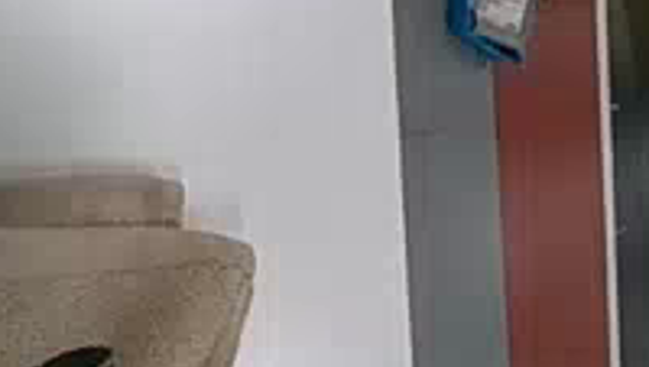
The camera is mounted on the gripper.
### Which of the two, the spot at pixel column 530, row 225 or the spot at pixel column 17, row 95, is further from the camera?
the spot at pixel column 530, row 225

### Looking at this photo, is the spot at pixel column 550, row 30 or the spot at pixel column 69, row 173 farther from where the picture was taken?
the spot at pixel column 550, row 30

### Tell me how far it is between the spot at pixel column 69, row 173 and the spot at pixel column 550, row 30. Say it as you would aloud.
eight feet

### Would you say the spot at pixel column 627, row 215 or the spot at pixel column 238, row 241 is farther from the camera?
the spot at pixel column 627, row 215

### Guess how far the spot at pixel column 459, row 342 is from the lens. Say it as you would aloud.
six feet

